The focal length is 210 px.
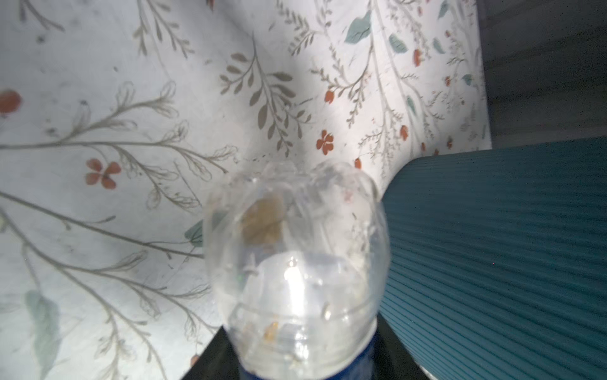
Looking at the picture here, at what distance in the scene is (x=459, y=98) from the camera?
287 millimetres

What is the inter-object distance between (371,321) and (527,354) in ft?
0.320

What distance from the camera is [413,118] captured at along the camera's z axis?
224 mm

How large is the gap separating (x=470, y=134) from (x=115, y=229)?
410mm

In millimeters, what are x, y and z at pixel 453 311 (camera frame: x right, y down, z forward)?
(96, 72, 136)

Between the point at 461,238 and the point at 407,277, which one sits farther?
the point at 407,277

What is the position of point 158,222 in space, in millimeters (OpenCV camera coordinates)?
(-70, 14, 103)

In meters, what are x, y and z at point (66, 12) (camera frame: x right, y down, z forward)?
(-0.090, -0.063, 0.081)

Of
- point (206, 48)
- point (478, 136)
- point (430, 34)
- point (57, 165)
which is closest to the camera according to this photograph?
point (57, 165)

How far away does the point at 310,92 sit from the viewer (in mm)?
147

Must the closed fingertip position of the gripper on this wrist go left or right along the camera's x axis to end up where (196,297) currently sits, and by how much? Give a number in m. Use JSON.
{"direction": "left", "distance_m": 0.057}

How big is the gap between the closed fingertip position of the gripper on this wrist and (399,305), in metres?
0.115

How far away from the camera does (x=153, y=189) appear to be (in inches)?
3.96

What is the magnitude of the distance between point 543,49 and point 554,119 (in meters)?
0.106

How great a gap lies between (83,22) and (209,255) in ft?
0.351

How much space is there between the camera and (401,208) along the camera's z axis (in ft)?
0.602

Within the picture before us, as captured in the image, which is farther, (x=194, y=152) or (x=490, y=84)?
(x=490, y=84)

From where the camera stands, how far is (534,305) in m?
0.106

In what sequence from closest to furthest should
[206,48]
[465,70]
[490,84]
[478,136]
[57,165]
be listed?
1. [57,165]
2. [206,48]
3. [465,70]
4. [478,136]
5. [490,84]

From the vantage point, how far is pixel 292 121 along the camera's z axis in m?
0.141

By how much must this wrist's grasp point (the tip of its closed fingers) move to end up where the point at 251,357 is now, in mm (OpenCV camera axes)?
(-18, 5, -18)

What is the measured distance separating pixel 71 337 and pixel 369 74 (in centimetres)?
23.1

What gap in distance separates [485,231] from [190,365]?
18.7 centimetres

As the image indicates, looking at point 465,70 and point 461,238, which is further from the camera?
point 465,70

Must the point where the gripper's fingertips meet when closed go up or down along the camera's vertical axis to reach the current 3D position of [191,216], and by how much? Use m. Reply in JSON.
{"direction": "up", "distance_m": 0.038}

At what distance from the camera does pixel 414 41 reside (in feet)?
0.705

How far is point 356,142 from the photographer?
0.178 metres
